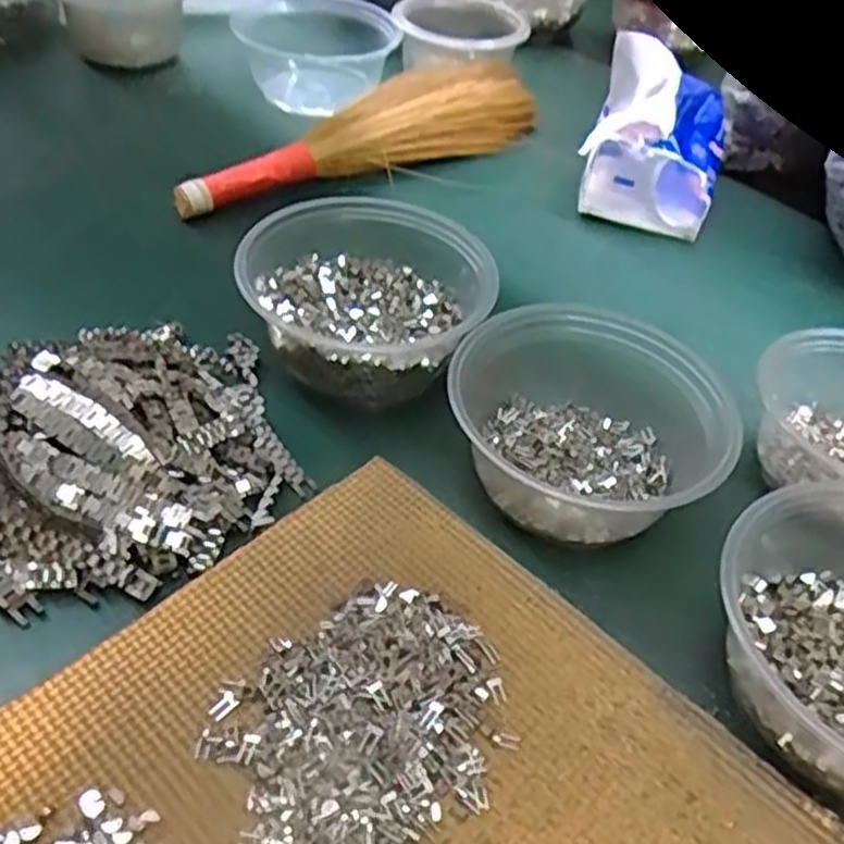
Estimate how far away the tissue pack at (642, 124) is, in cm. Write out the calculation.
Edge pixels: (659, 40), (614, 223)
True size ≈ 14.1 cm
Apparent size = √((659 - 614)² + (223 - 40)²) = 188 px
Focal length ≈ 840 px
Depth = focal length · true size / apparent size = 840 · 14.1 / 188 = 63.0 cm
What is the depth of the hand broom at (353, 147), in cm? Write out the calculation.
Edge pixels: (174, 188), (536, 110)
True size ≈ 27.8 cm
Apparent size = √((536 - 174)² + (188 - 110)²) = 370 px
Depth = focal length · true size / apparent size = 840 · 27.8 / 370 = 63.1 cm
